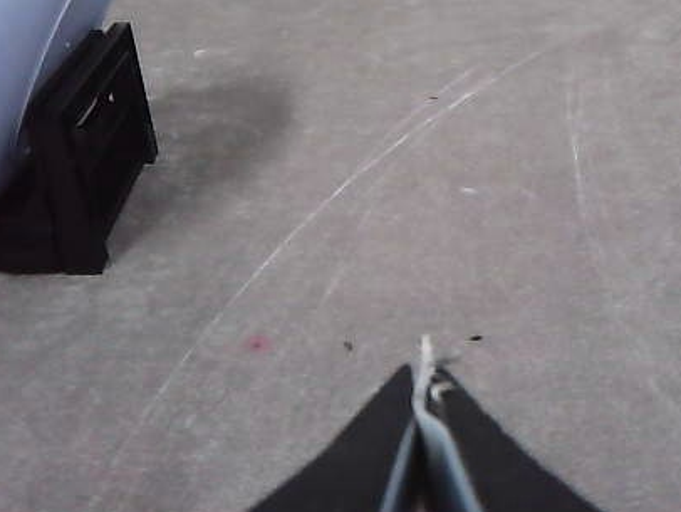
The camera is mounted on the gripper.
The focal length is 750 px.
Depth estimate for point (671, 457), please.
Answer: about 25.6 cm
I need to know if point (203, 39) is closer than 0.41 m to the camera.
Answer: no
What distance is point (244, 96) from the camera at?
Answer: about 51.8 cm
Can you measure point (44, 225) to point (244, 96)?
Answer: about 20.3 cm
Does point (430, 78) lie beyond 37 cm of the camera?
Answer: yes
